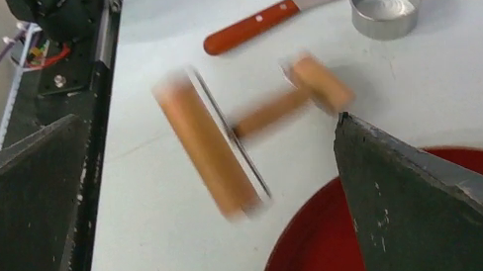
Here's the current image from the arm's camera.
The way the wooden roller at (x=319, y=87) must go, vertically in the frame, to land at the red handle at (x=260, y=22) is up.
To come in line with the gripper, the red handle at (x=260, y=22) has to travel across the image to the left.
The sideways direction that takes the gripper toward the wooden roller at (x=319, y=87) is right.
